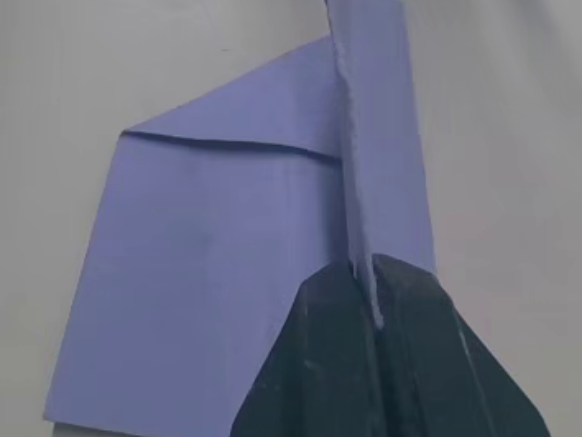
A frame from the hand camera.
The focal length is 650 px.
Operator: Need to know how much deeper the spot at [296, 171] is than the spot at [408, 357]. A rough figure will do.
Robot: 8 centimetres.
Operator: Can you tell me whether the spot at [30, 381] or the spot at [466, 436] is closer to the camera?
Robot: The spot at [466, 436].
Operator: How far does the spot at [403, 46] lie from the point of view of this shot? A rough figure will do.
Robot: 18 centimetres.
